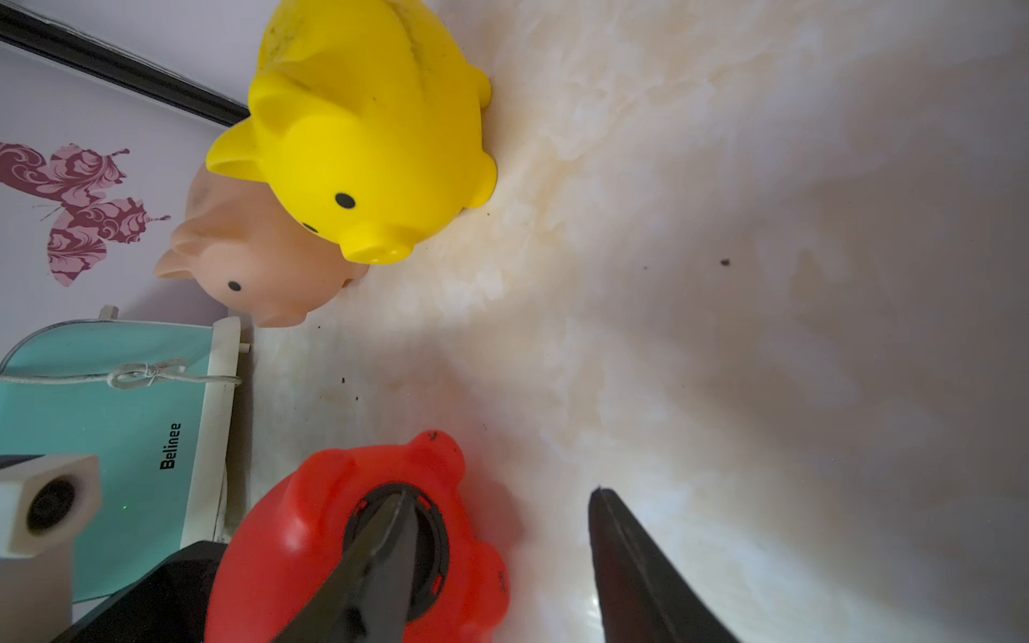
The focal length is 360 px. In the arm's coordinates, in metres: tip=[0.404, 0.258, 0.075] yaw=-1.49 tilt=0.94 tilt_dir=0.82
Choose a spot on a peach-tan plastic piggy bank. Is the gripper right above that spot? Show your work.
Peach-tan plastic piggy bank: at (273, 271)
Going straight down, the gripper lands at: (612, 472)
Error right in the image ~ -0.181 m
Error up in the image ~ 0.092 m
Image right, in the arm's axes = (cos(yaw), sin(yaw)) = (cos(-1.49), sin(-1.49)) = (0.081, -0.997)
Image up, in the arm's axes = (-sin(yaw), cos(yaw)) = (0.997, 0.081)
Move = error right * image right + error up * image up = -0.181 * (0.081, -0.997) + 0.092 * (0.997, 0.081) = (0.077, 0.188) m
Goal = tip + move = (0.404, 0.258) + (0.077, 0.188) = (0.481, 0.446) m
Distance to move = sqrt(0.077**2 + 0.188**2) = 0.203 m
Lined up (within 0.02 m)? 0.203 >= 0.02, so no
